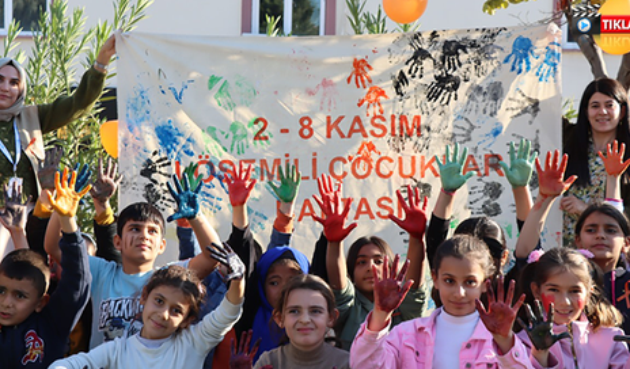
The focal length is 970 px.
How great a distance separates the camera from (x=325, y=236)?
13.8 feet

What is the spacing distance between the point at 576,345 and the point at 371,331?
29.8 inches

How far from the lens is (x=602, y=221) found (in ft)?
13.7

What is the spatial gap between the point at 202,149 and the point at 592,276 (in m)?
2.50

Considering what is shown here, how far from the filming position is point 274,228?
4477mm

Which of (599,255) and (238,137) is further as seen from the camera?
(238,137)

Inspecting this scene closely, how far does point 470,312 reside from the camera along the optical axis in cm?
345

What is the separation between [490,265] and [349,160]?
6.82 ft

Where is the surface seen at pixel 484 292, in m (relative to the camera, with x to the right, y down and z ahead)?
(0.62, 0.40, 3.57)

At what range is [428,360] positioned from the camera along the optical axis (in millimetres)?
3357

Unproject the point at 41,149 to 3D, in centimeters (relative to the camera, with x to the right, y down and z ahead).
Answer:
(-146, -19, 514)

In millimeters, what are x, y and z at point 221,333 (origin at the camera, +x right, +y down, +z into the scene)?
(-348, 556, 3617)

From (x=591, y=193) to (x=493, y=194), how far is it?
0.55 meters

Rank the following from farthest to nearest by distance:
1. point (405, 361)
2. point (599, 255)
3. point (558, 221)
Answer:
point (558, 221), point (599, 255), point (405, 361)

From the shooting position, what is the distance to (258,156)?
5501mm

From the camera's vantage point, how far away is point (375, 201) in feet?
17.8

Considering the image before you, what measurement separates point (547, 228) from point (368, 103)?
122 cm

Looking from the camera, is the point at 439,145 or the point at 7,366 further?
the point at 439,145

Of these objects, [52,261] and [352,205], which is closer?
[52,261]

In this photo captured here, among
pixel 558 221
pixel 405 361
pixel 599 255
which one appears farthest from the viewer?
pixel 558 221

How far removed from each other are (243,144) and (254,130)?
0.33ft

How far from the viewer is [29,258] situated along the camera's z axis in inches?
147

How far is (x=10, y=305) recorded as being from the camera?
3.67 meters
